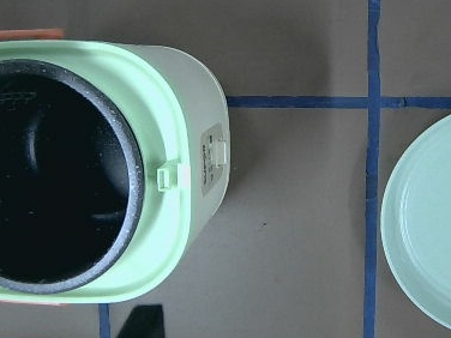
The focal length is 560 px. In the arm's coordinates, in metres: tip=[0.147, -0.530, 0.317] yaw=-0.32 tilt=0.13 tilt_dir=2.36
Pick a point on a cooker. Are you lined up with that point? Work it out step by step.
Cooker: at (60, 173)
Spot straight below the gripper: (349, 158)
Gap right in the picture ≈ -0.224 m
Gap up in the picture ≈ -0.002 m
Picture right, in the arm's axes = (cos(yaw), sin(yaw)) = (cos(-0.32), sin(-0.32)) = (0.949, -0.315)
Picture up, in the arm's axes = (-sin(yaw), cos(yaw)) = (0.315, 0.949)
Move = gap right · picture right + gap up · picture up = -0.224 · (0.949, -0.315) + (-0.002) · (0.315, 0.949) = (-0.213, 0.069) m
Target = tip + move = (0.147, -0.530) + (-0.213, 0.069) = (-0.066, -0.461) m
Distance to move = √((-0.213)² + 0.069²) = 0.224 m
Lined up (within 0.02 m)? 0.224 ≥ 0.02, so no
